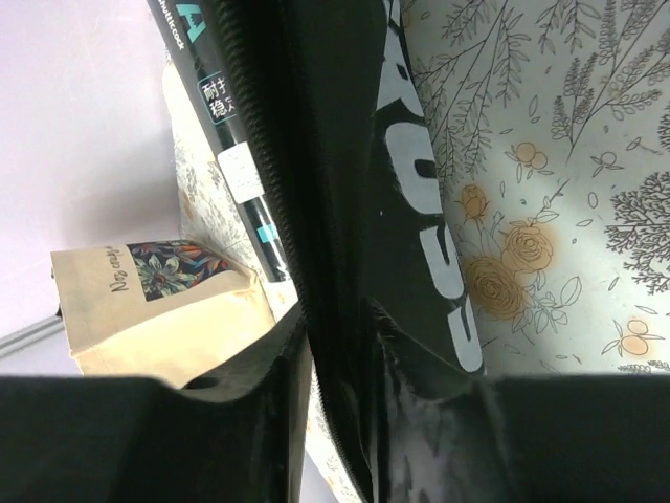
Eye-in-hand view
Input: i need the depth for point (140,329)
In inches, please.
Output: 21.5 in.
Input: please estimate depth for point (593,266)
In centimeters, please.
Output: 19.5 cm.
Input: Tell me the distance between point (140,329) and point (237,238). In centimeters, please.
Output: 18.0 cm.
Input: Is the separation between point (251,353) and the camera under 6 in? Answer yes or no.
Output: Yes.
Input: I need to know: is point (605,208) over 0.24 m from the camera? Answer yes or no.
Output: No.
